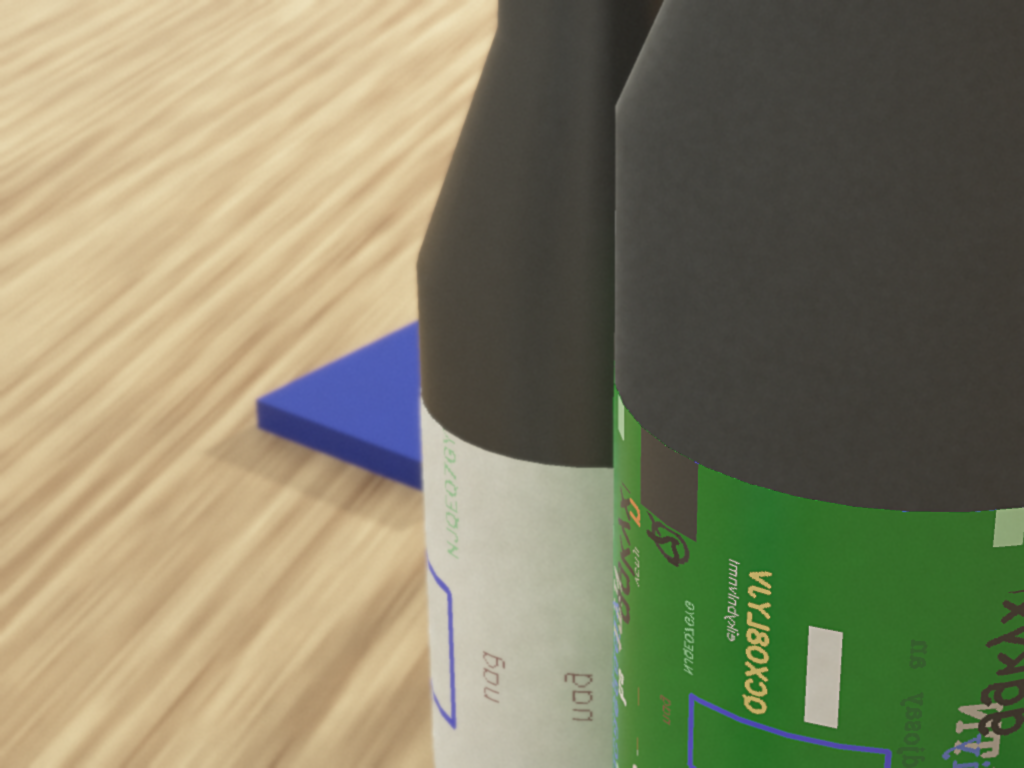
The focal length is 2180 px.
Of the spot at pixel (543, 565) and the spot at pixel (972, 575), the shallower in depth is the spot at pixel (972, 575).
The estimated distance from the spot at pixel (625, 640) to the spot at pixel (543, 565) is six centimetres.
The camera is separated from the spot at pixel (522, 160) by thirty-three centimetres.
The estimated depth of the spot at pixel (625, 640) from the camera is thirty centimetres.
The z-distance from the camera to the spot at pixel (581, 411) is thirty-four centimetres.
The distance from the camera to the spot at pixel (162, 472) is fifty-nine centimetres.
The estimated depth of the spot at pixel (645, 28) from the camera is thirty-three centimetres.
